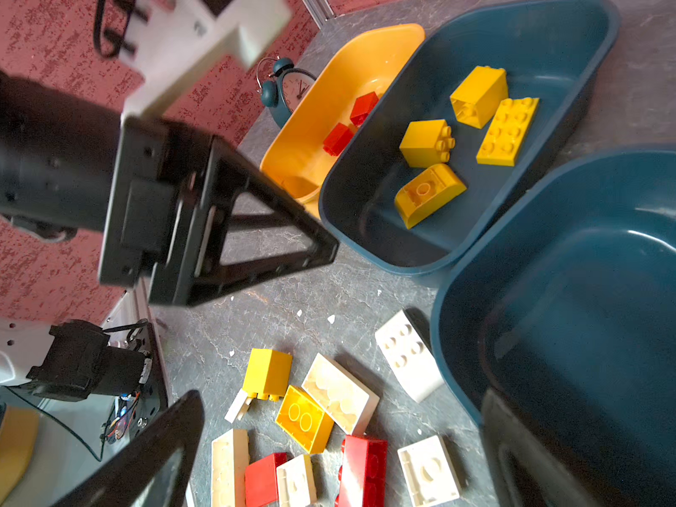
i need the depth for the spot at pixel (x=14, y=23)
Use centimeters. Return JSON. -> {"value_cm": 44.7}
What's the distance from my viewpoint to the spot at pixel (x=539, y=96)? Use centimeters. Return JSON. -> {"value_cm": 26.4}
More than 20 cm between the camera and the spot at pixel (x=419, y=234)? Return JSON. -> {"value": true}
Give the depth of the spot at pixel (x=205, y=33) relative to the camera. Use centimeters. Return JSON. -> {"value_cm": 12.3}
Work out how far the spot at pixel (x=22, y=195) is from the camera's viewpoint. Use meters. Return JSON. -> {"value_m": 0.113}
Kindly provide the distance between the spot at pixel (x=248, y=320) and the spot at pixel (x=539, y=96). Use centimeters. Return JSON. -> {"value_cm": 39.7}
